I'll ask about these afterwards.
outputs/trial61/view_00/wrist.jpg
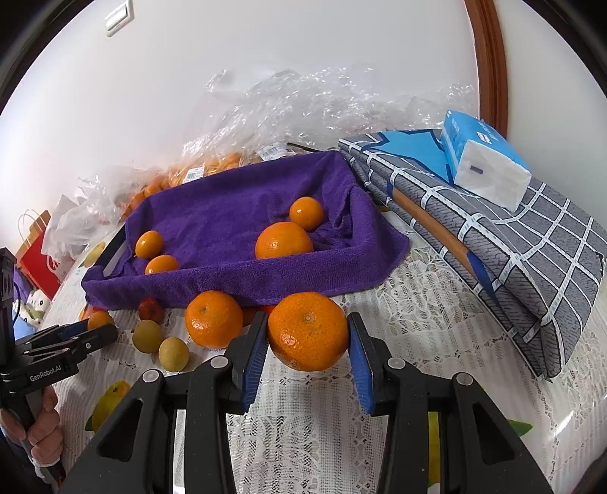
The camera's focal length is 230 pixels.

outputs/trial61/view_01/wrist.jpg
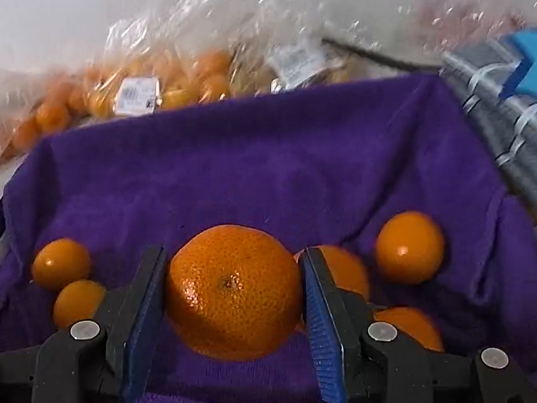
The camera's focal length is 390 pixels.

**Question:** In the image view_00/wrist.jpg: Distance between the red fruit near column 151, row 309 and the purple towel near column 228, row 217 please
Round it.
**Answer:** 14 centimeters

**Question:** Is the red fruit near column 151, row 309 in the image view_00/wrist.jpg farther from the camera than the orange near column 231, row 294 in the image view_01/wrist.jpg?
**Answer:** yep

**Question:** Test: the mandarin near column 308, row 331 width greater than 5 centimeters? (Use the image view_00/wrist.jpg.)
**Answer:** nope

